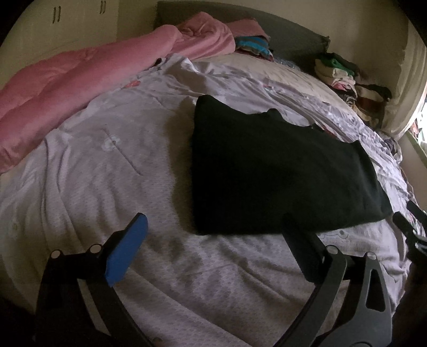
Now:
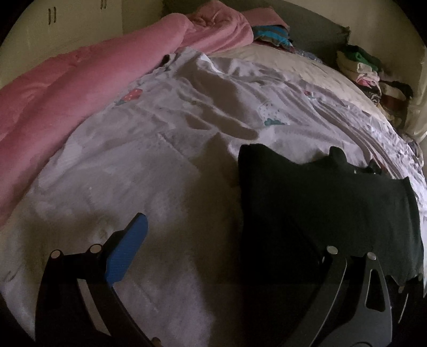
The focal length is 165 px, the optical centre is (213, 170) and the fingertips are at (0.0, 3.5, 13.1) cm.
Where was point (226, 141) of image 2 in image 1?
[190, 98]
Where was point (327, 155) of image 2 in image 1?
[264, 112]
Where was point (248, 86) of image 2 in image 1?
[214, 78]
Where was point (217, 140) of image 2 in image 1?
[186, 99]
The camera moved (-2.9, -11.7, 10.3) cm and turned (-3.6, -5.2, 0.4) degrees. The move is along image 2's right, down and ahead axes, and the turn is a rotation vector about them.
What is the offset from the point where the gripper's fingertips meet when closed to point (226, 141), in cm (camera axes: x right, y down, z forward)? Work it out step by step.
In image 1: (190, 98)
Lens distortion: too large to triangulate
Estimated depth: about 17.2 cm
Right of the camera = (x - centre x) * depth / focal length = (226 - 213) * 17.2 / 165 = 1.4 cm
Down from the camera = (y - centre y) * depth / focal length = (141 - 170) * 17.2 / 165 = -3.0 cm
From the fingertips = (right, down, depth) - fingertips = (1.4, -3.0, 17.2) - (0.0, 3.5, 13.1) = (1.4, -6.5, 4.1) cm
If I closed now, would that point be between the fingertips? no
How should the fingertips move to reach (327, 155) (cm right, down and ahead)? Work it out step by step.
In image 1: (264, 112)
Lens distortion: too large to triangulate
Estimated depth: about 18.7 cm
Right of the camera: about 15.7 cm
Down from the camera: about -2.0 cm
From the fingertips = (right, down, depth) - fingertips = (15.7, -2.0, 18.7) - (0.0, 3.5, 13.1) = (15.7, -5.5, 5.6) cm
If I closed now, would that point be between the fingertips? no
